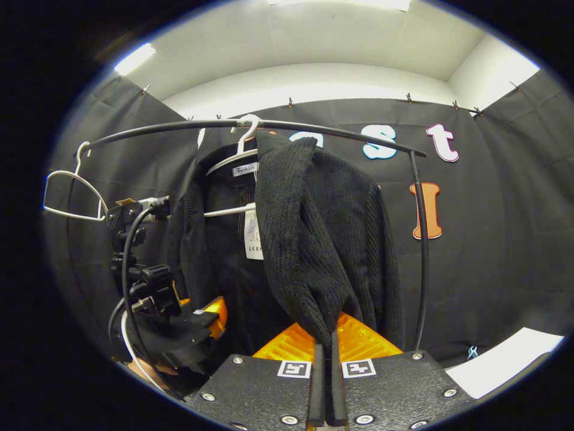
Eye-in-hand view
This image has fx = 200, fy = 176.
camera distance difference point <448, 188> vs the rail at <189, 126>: 37.5 centimeters.
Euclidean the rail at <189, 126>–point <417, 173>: 55.2 centimeters.
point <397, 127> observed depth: 83.6 centimeters.
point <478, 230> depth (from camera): 58.2 centimeters.
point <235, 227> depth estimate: 30.1 centimeters.
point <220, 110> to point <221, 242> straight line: 152.2 centimeters.
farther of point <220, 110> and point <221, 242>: Point <220, 110>.
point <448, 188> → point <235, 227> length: 96.6 centimeters.
